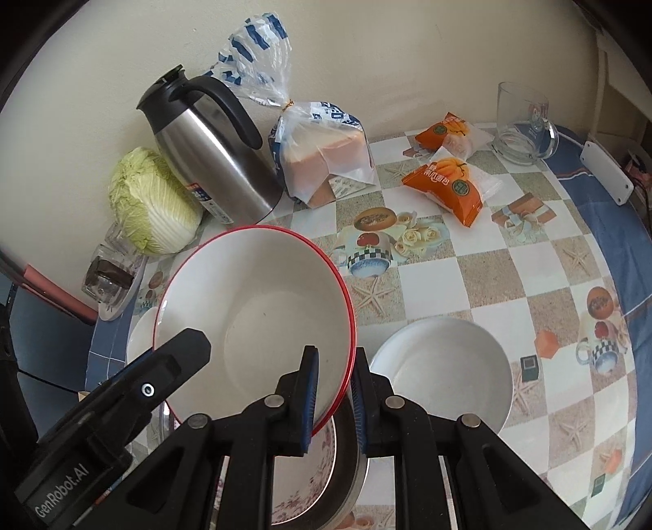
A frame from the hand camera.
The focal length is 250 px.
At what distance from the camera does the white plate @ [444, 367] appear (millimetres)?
around 187 mm
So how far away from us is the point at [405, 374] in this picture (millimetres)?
around 192 mm
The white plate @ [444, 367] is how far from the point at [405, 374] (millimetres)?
around 34 mm
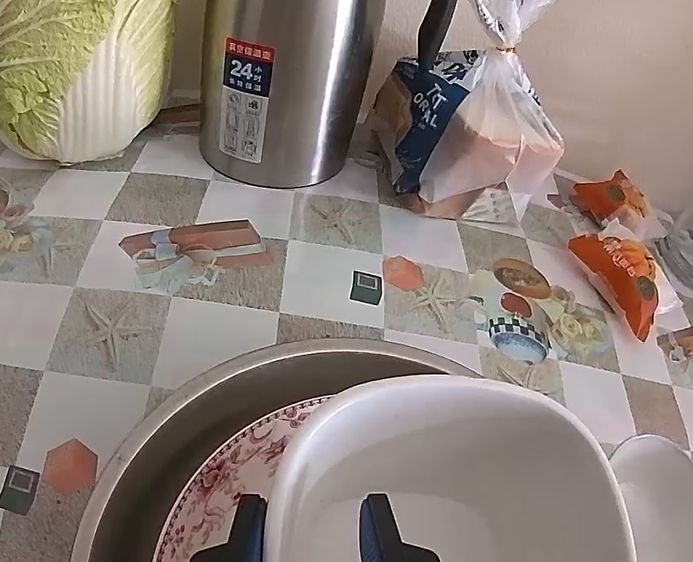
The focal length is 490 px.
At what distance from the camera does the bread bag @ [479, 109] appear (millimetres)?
around 316 mm
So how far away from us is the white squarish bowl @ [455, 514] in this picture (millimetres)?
around 156 mm
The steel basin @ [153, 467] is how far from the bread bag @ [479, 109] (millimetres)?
around 294 mm
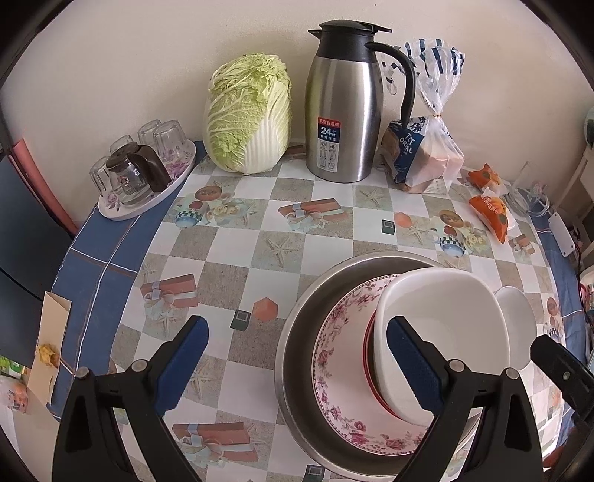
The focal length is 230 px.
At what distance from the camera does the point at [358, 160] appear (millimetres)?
around 340 mm
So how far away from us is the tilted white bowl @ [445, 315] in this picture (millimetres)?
around 156 mm
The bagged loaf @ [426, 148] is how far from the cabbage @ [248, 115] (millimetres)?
around 263 mm
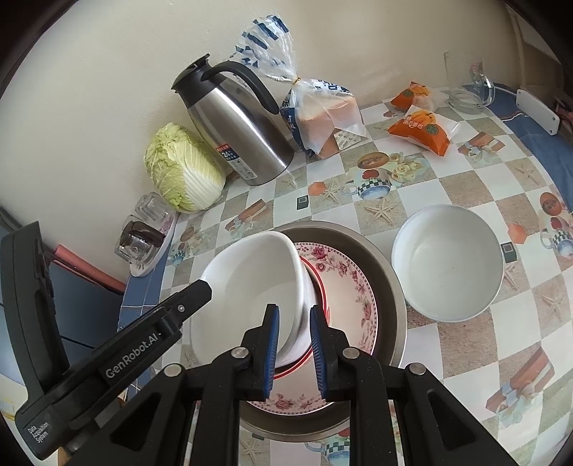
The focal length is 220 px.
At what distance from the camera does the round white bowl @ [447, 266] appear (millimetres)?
around 187 mm
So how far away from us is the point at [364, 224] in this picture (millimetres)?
around 274 mm
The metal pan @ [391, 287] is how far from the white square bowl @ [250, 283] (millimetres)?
around 125 mm
